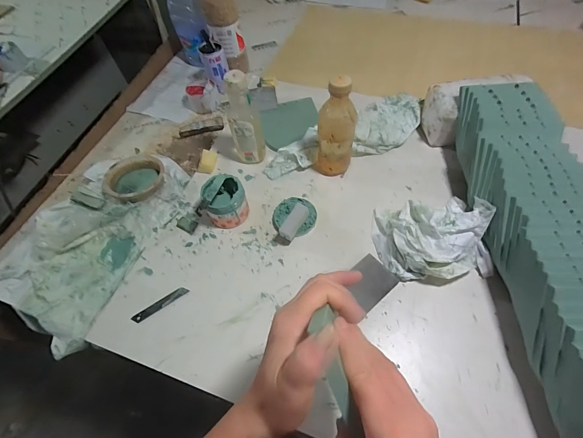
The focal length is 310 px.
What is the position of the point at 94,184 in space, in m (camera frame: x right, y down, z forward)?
(-0.447, -0.078, 0.711)

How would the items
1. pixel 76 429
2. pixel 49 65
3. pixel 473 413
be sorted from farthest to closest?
pixel 76 429, pixel 49 65, pixel 473 413

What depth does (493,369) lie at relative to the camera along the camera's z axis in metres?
0.466

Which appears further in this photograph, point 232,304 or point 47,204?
point 47,204

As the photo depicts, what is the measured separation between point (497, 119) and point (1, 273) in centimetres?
99.4

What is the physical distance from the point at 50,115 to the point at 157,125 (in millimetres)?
965

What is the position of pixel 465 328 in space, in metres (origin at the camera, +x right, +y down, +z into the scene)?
(0.279, 0.175, 0.503)

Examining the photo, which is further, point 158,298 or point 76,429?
point 76,429

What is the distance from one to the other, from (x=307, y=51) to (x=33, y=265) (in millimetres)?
869

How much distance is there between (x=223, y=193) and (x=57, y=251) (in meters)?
0.343

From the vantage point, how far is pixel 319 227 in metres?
0.620

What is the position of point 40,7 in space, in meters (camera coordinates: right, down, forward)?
(-1.005, -0.847, 1.256)

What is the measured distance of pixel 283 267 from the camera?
0.578 m

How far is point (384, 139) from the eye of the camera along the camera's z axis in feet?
2.249

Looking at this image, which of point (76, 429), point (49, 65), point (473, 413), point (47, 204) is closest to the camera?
point (473, 413)

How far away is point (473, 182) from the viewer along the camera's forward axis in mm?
560

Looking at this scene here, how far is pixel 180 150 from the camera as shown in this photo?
2.605 feet

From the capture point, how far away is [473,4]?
41.08 inches

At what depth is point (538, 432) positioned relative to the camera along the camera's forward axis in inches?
16.53

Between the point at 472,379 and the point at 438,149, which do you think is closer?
the point at 472,379

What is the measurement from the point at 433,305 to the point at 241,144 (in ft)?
1.569

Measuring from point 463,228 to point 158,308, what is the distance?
0.529m

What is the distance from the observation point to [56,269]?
0.614m
